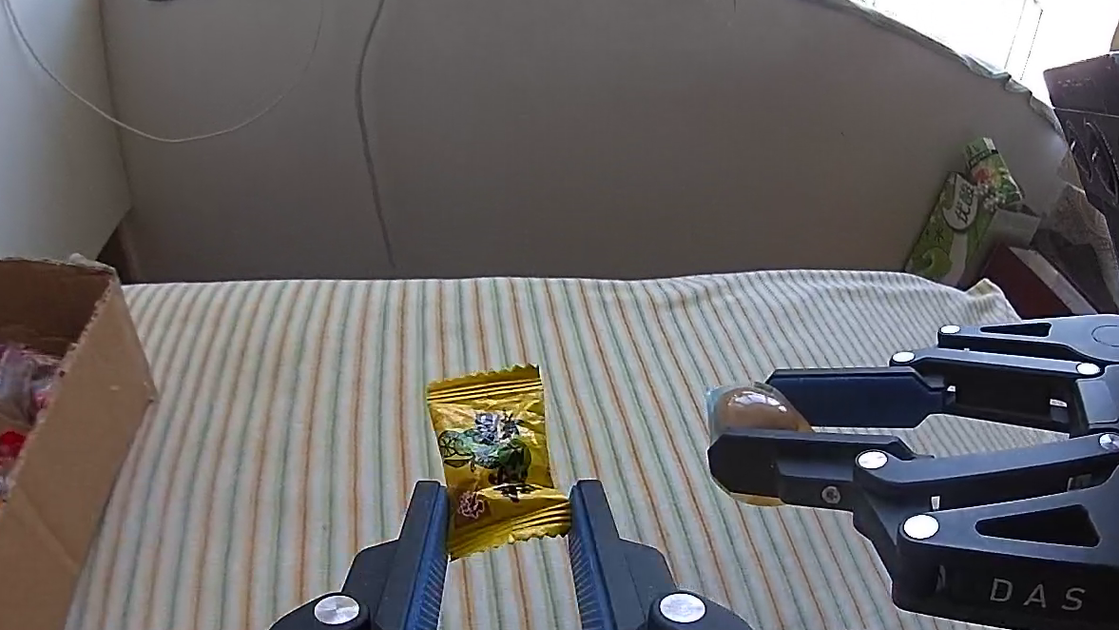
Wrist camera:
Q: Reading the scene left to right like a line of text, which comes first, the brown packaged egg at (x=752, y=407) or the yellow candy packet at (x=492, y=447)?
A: The yellow candy packet.
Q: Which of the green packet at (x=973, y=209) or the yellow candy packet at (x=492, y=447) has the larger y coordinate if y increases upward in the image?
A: The green packet.
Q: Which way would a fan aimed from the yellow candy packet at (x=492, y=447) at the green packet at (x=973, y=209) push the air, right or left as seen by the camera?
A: Right.
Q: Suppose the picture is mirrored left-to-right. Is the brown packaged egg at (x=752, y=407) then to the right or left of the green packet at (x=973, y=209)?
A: Right.
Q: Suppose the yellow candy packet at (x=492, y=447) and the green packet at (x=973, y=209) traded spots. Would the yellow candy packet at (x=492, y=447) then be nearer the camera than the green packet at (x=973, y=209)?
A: No.
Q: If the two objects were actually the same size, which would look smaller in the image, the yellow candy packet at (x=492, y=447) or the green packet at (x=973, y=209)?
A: The green packet.
